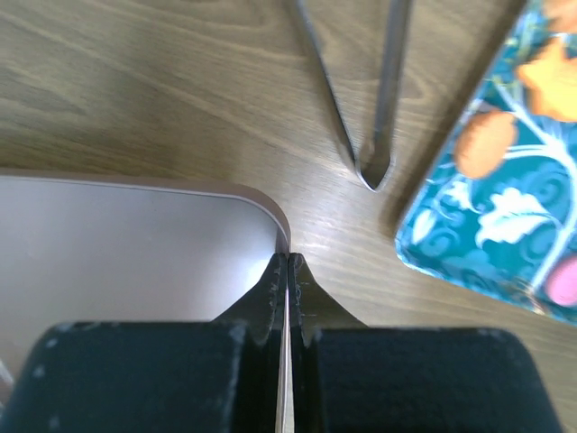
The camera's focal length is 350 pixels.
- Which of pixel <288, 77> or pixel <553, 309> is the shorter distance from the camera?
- Pixel <288, 77> is in front.
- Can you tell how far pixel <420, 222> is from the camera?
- It's about 23.1 centimetres away.
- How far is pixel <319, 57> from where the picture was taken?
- Estimated at 18.3 centimetres.
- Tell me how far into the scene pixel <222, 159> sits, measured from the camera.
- About 19.6 centimetres from the camera.
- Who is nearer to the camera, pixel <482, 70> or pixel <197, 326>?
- Pixel <197, 326> sits closer.
